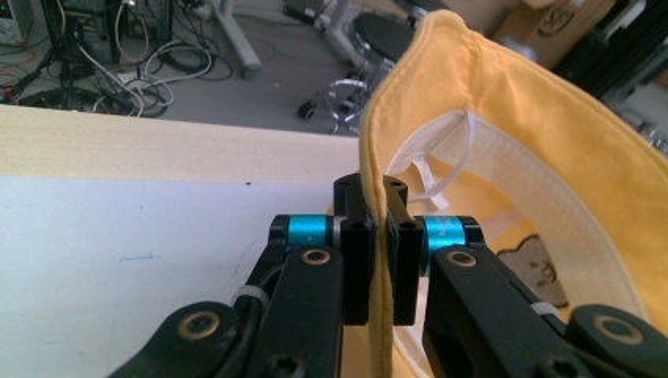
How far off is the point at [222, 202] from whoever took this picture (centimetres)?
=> 19.5 cm, roughly.
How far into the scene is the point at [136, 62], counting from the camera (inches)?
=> Its depth is about 45.6 in.
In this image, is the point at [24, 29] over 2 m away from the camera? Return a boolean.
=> False
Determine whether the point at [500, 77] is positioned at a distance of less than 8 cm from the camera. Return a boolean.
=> False
